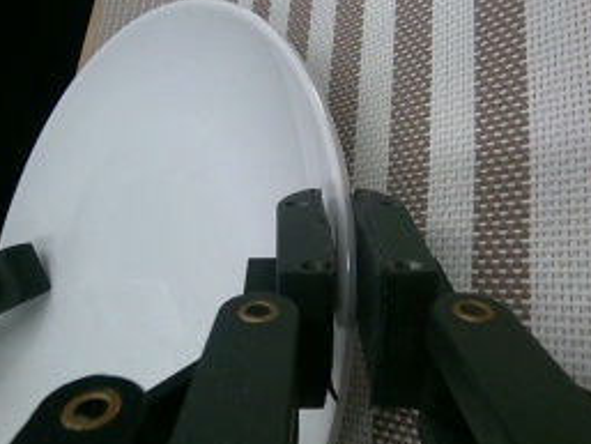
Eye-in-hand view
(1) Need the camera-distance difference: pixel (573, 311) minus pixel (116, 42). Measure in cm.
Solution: -10.8 centimeters.
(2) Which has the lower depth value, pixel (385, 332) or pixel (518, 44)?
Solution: Pixel (385, 332).
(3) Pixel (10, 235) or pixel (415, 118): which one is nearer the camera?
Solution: Pixel (415, 118).
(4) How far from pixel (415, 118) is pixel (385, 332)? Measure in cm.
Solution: 6.4 centimeters.
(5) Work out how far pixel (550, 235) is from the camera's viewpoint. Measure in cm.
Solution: 9.1 centimeters.
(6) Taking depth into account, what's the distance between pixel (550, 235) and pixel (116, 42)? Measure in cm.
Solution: 17.2 centimeters.
